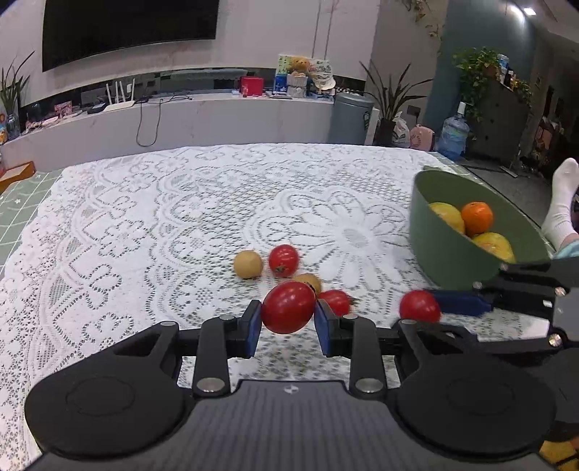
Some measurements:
Prompt: Could you estimate how far point (305, 228) is from the camera? (Unit: mm) A rough figure will do.
Response: around 321 millimetres

Prompt: Verify: point (65, 281) has smaller depth from the camera than point (102, 237).
Response: yes

Prompt: Which sits further from the lens, point (179, 179) or point (390, 96)?
Response: point (390, 96)

Prompt: Point (162, 73) is how far from the camera? (Unit: mm) A rough figure will do.
Response: around 1393 millimetres

